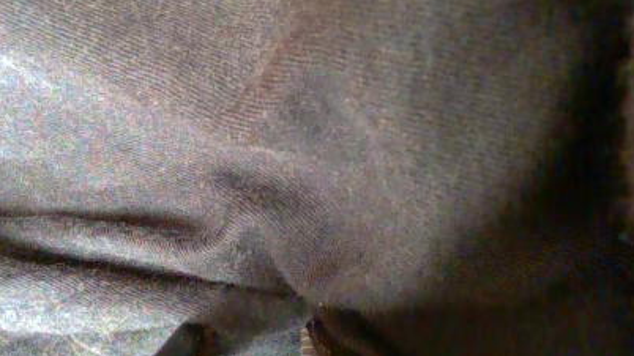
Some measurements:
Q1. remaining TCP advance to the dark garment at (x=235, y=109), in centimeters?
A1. Approx. 0.6 cm.

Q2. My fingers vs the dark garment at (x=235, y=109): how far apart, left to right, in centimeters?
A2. Left: 0.4 cm.

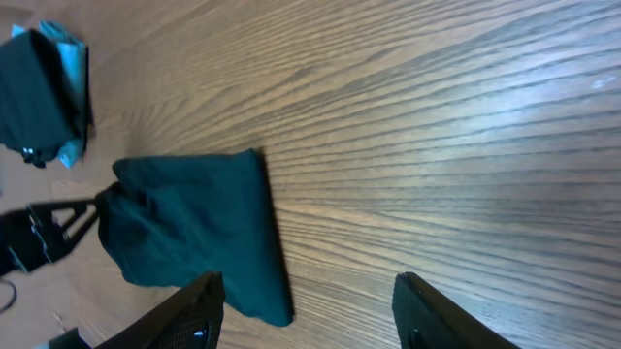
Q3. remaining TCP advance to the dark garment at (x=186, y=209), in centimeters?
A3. Approx. 22.0 cm.

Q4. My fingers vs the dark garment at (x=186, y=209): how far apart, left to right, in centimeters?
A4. Left: 13.2 cm.

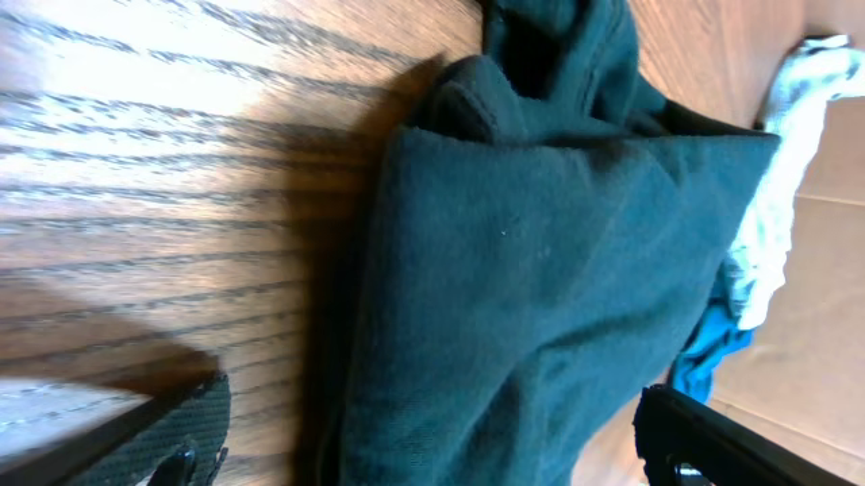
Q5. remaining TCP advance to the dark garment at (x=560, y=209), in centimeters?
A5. Approx. 0.9 cm.

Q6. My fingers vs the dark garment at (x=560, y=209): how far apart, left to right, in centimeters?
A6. Right: 2.5 cm.

